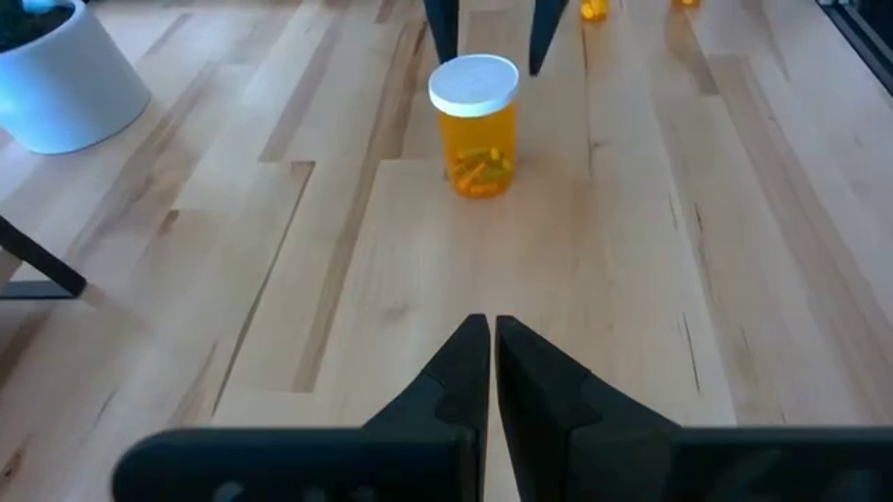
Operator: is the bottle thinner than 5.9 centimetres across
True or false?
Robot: true
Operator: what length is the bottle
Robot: That's around 7.6 centimetres.
